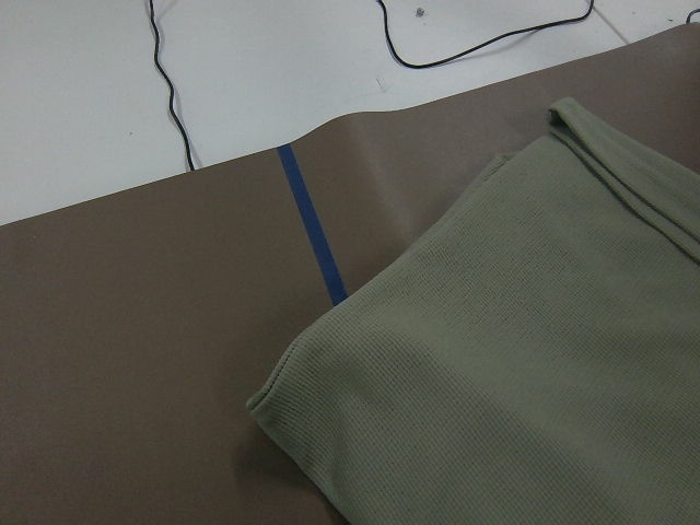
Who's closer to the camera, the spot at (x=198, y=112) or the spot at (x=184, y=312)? spot at (x=184, y=312)
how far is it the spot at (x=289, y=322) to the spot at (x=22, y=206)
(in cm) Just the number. 34.5
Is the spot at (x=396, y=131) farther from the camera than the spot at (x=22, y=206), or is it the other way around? spot at (x=22, y=206)
